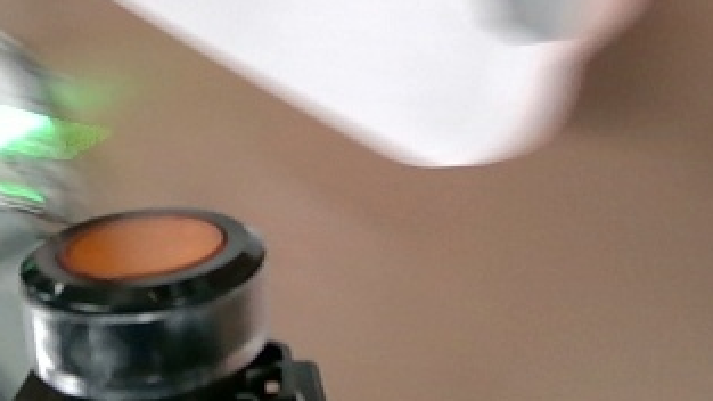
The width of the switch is 3.5 centimeters.
